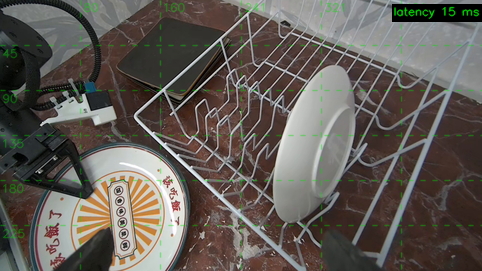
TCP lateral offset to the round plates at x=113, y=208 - left: 0.161 meters
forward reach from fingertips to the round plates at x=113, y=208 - 0.186 meters
